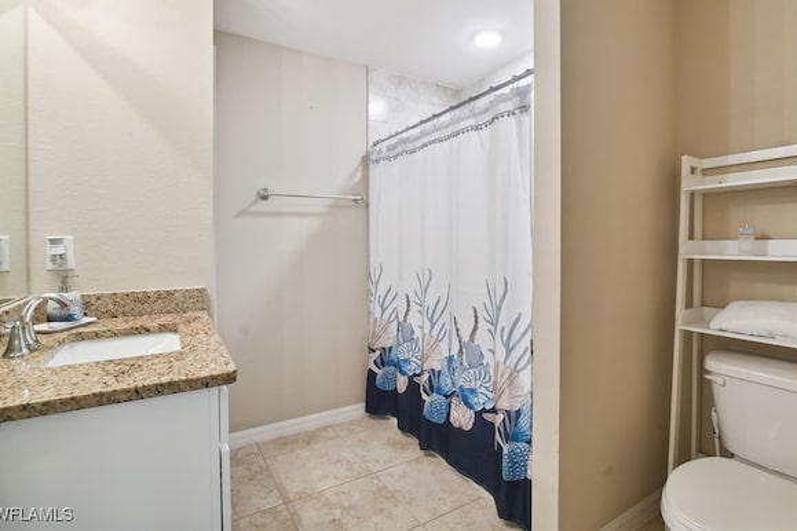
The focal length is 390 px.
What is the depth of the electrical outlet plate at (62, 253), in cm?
137.2
